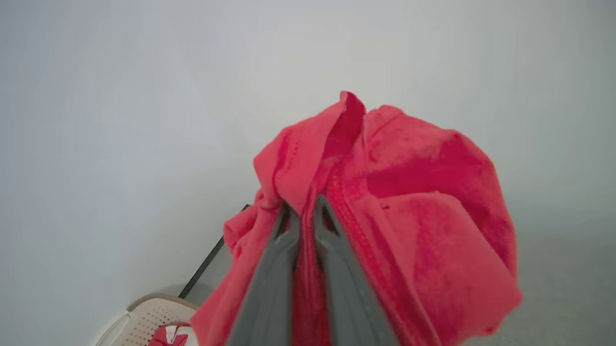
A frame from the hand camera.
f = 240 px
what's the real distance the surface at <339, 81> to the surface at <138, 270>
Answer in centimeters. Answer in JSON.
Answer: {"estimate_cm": 55.7}
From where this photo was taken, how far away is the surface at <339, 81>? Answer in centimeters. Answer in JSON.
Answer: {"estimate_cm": 40.0}
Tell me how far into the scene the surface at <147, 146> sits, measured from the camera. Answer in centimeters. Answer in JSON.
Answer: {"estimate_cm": 44.2}
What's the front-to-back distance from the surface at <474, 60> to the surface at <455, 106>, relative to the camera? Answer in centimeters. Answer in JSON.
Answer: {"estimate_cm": 4.7}
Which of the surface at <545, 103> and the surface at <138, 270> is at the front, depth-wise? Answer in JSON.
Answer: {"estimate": "surface at <545, 103>"}
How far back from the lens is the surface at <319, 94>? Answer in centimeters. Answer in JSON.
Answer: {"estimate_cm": 43.3}
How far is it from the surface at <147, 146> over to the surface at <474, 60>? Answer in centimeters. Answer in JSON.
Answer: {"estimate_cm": 54.4}
